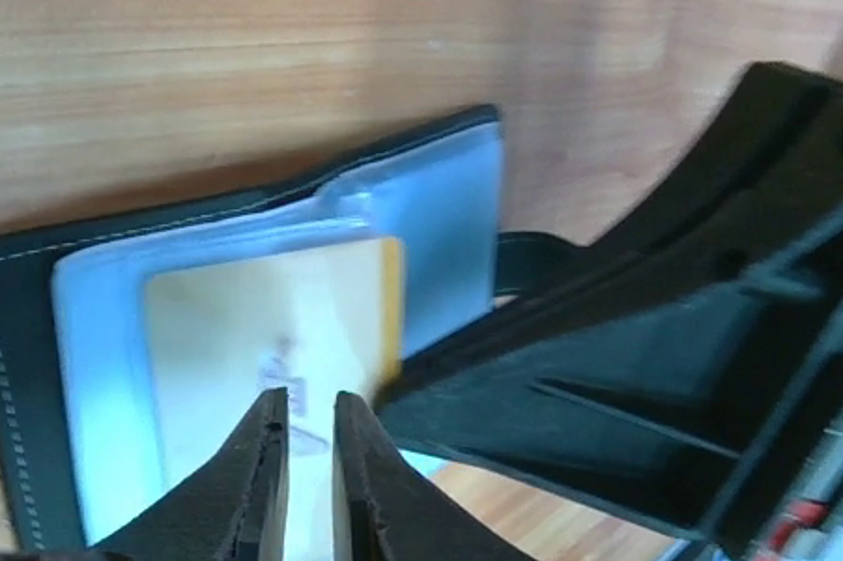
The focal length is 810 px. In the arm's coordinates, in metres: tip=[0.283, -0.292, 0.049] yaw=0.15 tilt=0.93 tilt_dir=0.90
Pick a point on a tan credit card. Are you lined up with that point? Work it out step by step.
Tan credit card: pixel (271, 358)
Going straight down, the gripper lands at: (218, 368)
Offset right in the picture ≈ 0.011 m
Offset up in the picture ≈ 0.000 m
Picture right, in the arm's axes = (cos(yaw), sin(yaw)) = (cos(0.15), sin(0.15)) = (0.989, 0.149)
Picture up, in the arm's axes = (-sin(yaw), cos(yaw)) = (-0.149, 0.989)
Move = offset right × picture right + offset up × picture up = 0.011 × (0.989, 0.149) + 0.000 × (-0.149, 0.989) = (0.011, 0.002) m
Target = tip + move = (0.283, -0.292) + (0.011, 0.002) = (0.294, -0.290) m
Length of the move = √(0.011² + 0.002²) = 0.011 m
Lined up (within 0.02 m)? 0.011 < 0.02, so yes
